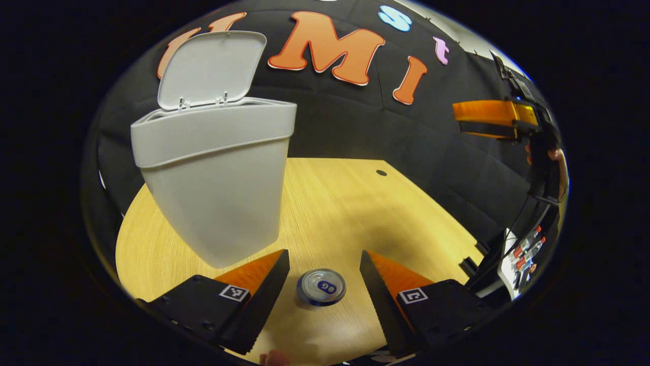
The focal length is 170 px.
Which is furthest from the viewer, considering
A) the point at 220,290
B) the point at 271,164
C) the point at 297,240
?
the point at 297,240

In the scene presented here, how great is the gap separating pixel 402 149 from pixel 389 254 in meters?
0.739

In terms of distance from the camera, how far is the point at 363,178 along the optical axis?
64.5 cm

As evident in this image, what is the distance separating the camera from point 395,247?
0.367 meters

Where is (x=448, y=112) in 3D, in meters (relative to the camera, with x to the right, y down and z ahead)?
(0.690, -0.486, 0.610)

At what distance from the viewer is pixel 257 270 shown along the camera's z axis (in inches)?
4.04

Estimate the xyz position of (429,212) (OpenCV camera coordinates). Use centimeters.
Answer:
(40.0, 10.1, 52.6)

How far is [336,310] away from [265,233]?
8.54 inches

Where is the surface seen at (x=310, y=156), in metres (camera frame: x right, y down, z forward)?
(-0.063, -0.159, 0.682)

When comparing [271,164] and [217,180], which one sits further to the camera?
[271,164]

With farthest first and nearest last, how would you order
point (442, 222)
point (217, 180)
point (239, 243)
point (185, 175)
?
1. point (442, 222)
2. point (239, 243)
3. point (217, 180)
4. point (185, 175)

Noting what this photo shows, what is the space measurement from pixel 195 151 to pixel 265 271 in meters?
0.139

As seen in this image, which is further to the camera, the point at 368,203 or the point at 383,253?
the point at 368,203

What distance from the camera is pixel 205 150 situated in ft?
0.416

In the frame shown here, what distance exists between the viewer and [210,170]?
144 millimetres

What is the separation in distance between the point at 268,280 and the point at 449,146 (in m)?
1.119

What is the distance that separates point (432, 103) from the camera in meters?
0.604

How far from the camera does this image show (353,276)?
28.6 centimetres

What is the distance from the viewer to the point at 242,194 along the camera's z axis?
199 millimetres

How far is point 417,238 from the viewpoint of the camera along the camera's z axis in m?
0.405

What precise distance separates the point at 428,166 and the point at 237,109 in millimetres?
1127

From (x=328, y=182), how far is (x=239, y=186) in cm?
40.1

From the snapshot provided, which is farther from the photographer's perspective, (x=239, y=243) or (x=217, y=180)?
(x=239, y=243)
